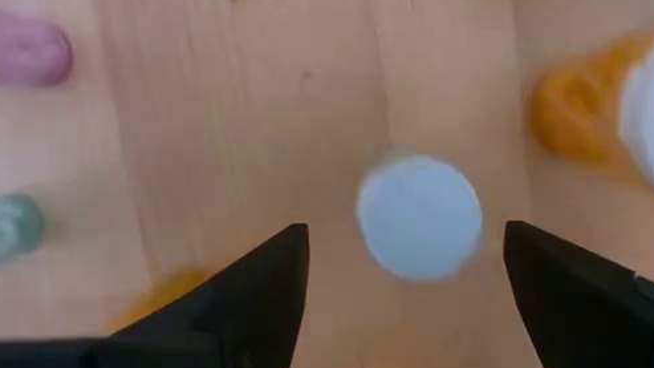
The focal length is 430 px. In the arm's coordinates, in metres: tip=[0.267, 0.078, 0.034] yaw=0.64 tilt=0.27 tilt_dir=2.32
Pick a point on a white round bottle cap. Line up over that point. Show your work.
White round bottle cap: pixel (417, 218)
Spot straight below the gripper: (412, 244)
Gap right in the picture: about -0.001 m
Gap up in the picture: about 0.011 m
Picture right, in the arm's axes = (cos(yaw), sin(yaw)) = (cos(0.64), sin(0.64)) = (0.802, 0.597)
Picture up, in the arm's axes = (-sin(yaw), cos(yaw)) = (-0.597, 0.802)
Move = gap right * picture right + gap up * picture up = -0.001 * (0.802, 0.597) + 0.011 * (-0.597, 0.802) = (-0.007, 0.008) m
New position = tip + move = (0.267, 0.078) + (-0.007, 0.008) = (0.260, 0.086) m
Distance to move = sqrt((-0.007)^2 + 0.008^2) = 0.011 m
Lined up before the move (within 0.02 m)? 0.011 < 0.02, so yes
